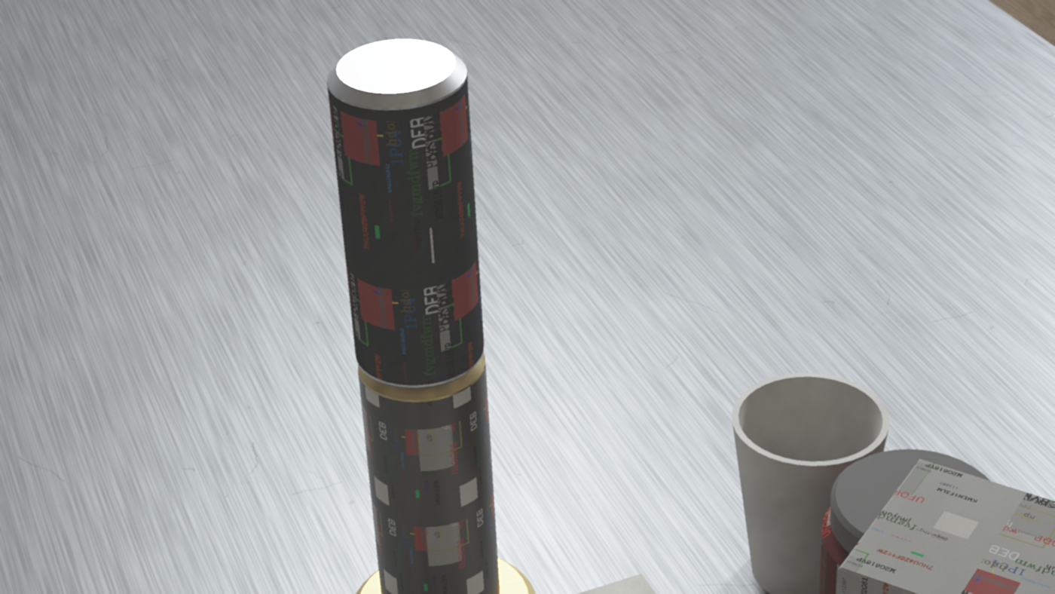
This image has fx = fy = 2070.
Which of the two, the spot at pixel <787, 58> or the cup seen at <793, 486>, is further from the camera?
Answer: spot at pixel <787, 58>
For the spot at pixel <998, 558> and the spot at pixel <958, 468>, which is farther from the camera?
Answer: spot at pixel <958, 468>
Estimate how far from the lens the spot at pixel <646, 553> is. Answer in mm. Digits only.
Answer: 1005
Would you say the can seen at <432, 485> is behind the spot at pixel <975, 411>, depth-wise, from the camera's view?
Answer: No.
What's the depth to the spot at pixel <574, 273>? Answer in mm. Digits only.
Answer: 1221
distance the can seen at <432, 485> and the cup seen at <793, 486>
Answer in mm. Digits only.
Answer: 171
